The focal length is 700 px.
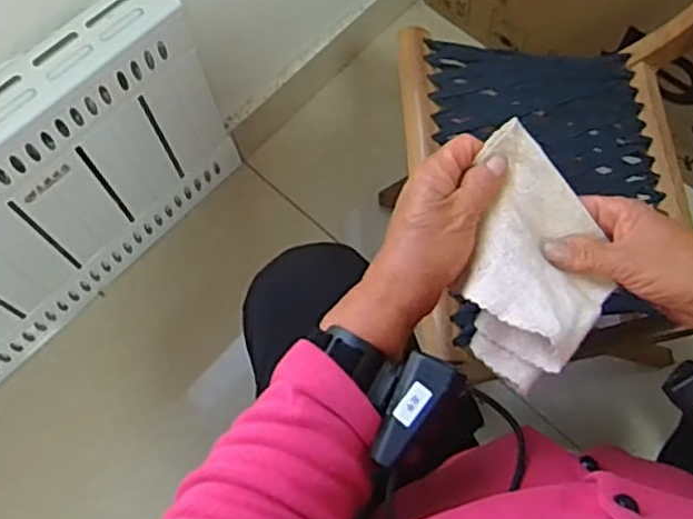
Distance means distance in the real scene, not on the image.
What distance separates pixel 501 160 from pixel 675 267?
0.426 feet

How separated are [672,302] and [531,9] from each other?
74.1 cm

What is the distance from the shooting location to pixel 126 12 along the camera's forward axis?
27.13 inches

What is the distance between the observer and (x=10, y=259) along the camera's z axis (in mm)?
774

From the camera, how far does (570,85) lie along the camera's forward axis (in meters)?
0.731

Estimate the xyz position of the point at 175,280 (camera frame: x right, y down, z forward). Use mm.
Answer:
(-264, 31, 1126)

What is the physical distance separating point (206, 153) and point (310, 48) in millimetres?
289

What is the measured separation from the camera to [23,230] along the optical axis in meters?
0.757

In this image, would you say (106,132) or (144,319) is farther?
(144,319)

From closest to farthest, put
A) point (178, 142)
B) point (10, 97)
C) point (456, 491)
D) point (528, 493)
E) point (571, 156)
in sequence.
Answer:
1. point (528, 493)
2. point (456, 491)
3. point (10, 97)
4. point (571, 156)
5. point (178, 142)

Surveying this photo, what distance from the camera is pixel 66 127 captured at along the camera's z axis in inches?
27.40

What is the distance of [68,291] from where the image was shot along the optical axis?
0.900m

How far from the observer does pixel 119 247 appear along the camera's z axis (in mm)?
918

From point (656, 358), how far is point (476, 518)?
728 millimetres

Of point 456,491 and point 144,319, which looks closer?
point 456,491

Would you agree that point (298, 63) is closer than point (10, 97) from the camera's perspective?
No

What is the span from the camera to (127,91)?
0.726 m

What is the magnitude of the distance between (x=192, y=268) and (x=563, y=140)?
2.093 feet

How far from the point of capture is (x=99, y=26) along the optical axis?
68.5 cm

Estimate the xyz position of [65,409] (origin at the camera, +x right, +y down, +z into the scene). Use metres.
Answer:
(-0.392, 0.208, 1.044)

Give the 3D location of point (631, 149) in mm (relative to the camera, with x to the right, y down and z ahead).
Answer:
(307, -118, 730)

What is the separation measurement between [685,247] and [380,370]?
0.208 m

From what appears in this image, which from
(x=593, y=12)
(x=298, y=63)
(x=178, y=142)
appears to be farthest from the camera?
(x=298, y=63)
